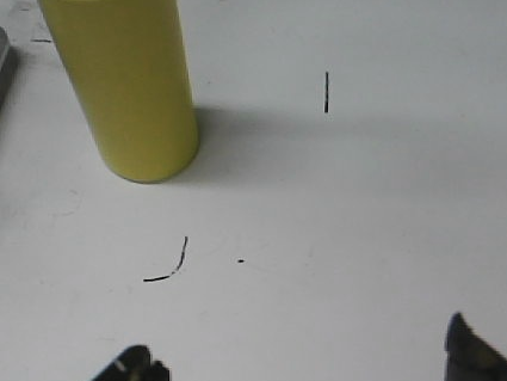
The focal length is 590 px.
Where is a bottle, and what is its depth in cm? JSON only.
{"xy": [106, 0], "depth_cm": 25.0}
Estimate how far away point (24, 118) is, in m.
0.393
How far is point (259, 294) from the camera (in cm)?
33.7
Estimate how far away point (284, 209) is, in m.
0.366
